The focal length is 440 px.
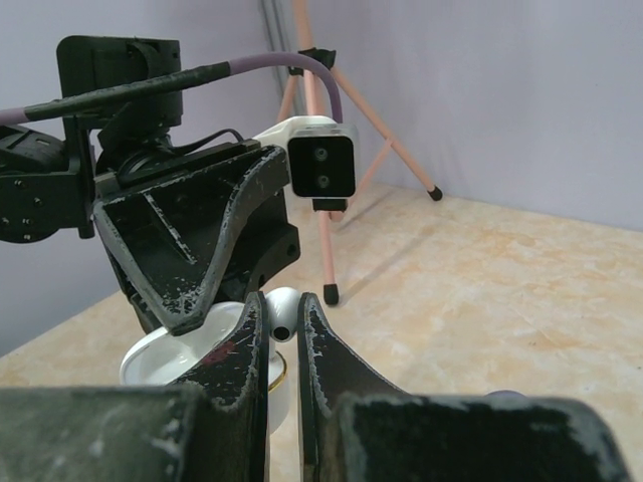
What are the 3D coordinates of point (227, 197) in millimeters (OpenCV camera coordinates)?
(-47, -22, 213)

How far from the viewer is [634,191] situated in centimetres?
56.9

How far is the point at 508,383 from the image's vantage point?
1.353ft

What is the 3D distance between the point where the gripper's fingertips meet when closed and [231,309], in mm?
28

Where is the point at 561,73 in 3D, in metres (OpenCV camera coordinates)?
(0.304, -0.213, 0.565)

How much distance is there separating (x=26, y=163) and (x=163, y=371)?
176 mm

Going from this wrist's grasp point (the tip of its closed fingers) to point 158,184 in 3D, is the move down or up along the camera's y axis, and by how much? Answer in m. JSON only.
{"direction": "up", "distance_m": 0.048}

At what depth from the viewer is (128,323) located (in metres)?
0.60

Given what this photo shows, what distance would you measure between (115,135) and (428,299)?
0.40 metres

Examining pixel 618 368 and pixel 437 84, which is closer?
pixel 618 368

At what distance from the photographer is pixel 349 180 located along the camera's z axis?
269 millimetres

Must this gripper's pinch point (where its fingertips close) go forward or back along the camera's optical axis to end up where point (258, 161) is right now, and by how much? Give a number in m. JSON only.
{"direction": "forward", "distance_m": 0.072}

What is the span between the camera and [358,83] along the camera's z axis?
799mm

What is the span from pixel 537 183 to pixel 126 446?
712mm

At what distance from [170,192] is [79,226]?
0.324 ft

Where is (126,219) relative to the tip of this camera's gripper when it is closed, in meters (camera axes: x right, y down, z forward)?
(-0.078, -0.031, 0.045)

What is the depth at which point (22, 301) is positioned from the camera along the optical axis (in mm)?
647

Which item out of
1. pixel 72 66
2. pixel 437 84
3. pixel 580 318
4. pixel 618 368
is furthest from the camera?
pixel 437 84

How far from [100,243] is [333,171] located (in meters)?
0.59

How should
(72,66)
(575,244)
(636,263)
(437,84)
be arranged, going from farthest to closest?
(437,84), (575,244), (636,263), (72,66)

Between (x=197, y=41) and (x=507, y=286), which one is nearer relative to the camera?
(x=507, y=286)

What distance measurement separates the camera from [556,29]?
54.8 cm

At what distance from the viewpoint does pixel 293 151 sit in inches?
10.40

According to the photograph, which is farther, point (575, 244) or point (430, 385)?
point (575, 244)

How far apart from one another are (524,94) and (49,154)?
1.923 feet

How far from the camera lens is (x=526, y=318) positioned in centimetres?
48.3

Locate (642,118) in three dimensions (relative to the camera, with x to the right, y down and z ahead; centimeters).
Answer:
(37.9, -14.5, 52.9)
